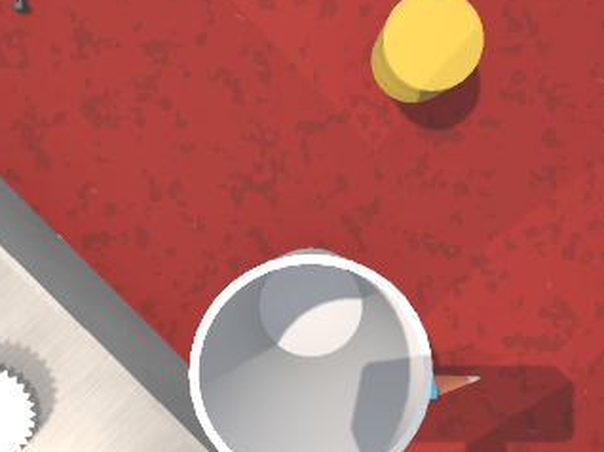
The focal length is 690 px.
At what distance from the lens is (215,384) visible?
0.802ft

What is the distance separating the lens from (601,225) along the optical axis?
0.333 meters

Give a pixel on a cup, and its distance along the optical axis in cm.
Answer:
[310,373], 31.7 cm

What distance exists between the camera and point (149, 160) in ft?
1.093

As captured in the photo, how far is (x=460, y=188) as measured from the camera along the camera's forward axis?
13.09 inches

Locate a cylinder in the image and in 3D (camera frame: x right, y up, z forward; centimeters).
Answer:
[426, 46], at (4.9, 7.1, 27.3)
